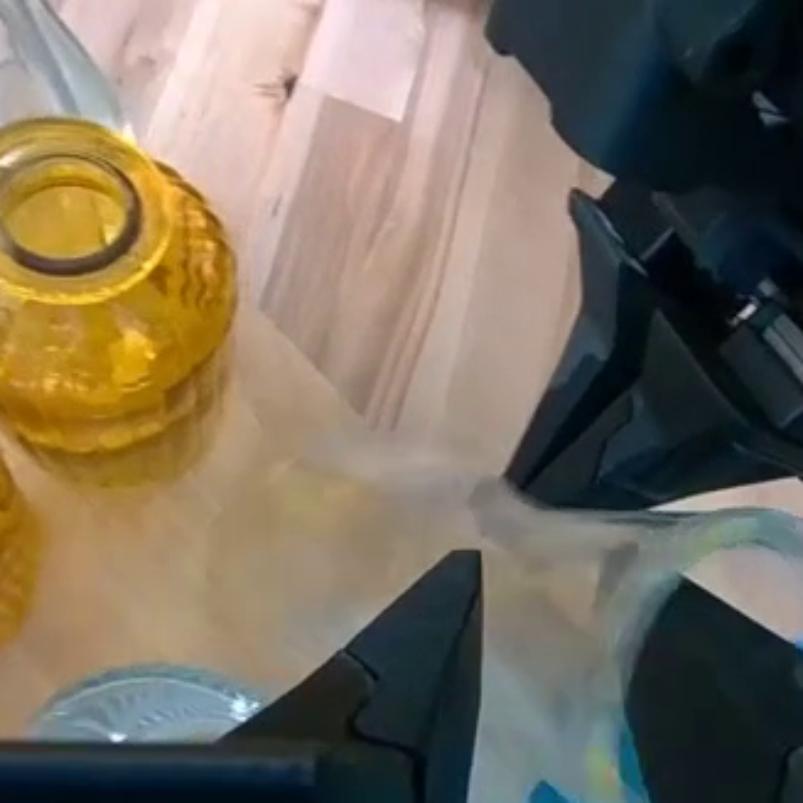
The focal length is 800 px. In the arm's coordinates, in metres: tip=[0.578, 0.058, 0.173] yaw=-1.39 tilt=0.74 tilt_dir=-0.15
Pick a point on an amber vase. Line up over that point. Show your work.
Amber vase: at (74, 259)
Going straight down, the gripper lands at: (372, 676)
Offset right in the image: about -0.077 m
Offset up in the image: about 0.060 m
Image right, in the arm's axes = (cos(yaw), sin(yaw)) = (cos(-1.39), sin(-1.39)) = (0.180, -0.984)
Image up, in the arm's axes = (-sin(yaw), cos(yaw)) = (0.984, 0.180)
Move = offset right * image right + offset up * image up = -0.077 * (0.180, -0.984) + 0.060 * (0.984, 0.180) = (0.045, 0.087) m
Target = tip + move = (0.578, 0.058) + (0.045, 0.087) = (0.623, 0.145) m
Distance to move = sqrt(0.045^2 + 0.087^2) = 0.098 m
Lined up before moving (within 0.02 m)? 0.098 >= 0.02, so no
